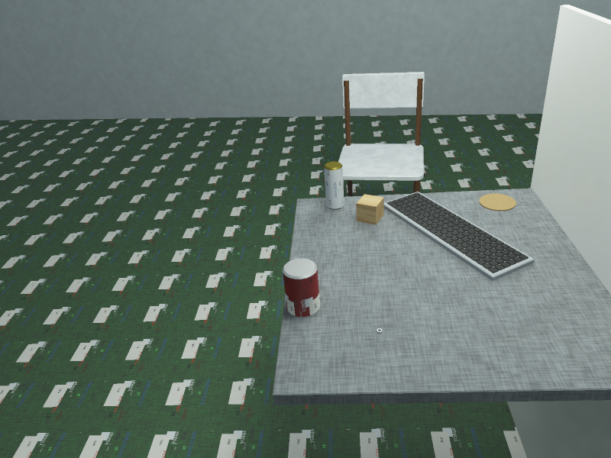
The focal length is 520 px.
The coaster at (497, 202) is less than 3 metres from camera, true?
Yes.
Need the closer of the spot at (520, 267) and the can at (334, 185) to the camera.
The spot at (520, 267).
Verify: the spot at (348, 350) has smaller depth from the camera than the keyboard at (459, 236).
Yes.
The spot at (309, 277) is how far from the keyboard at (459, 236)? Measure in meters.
0.47 metres.
